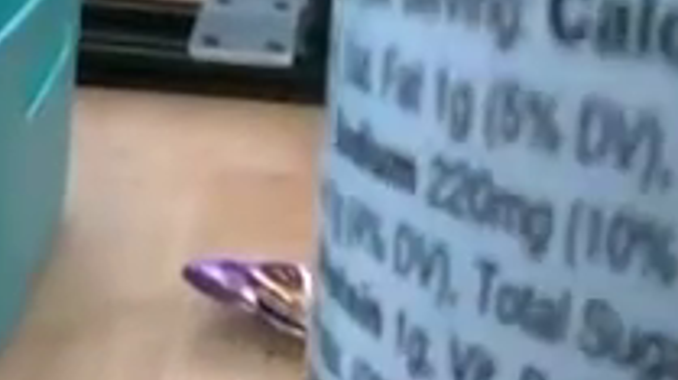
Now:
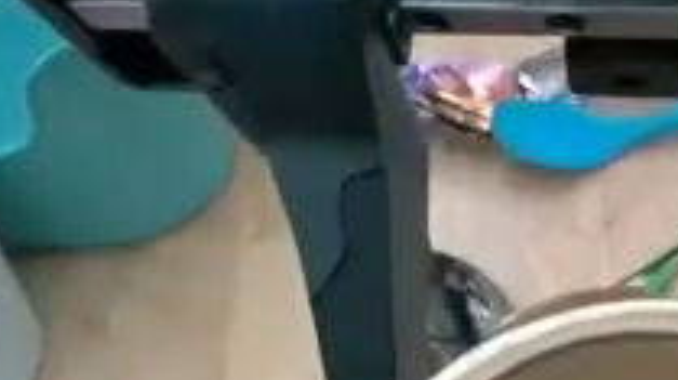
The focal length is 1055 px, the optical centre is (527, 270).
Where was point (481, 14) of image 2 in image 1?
moved
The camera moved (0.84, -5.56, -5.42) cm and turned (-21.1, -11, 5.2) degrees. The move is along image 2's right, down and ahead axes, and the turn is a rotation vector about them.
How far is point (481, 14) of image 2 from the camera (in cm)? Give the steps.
In image 1: it moved, so can't triangulate
Estimated depth ≈ 15.3 cm
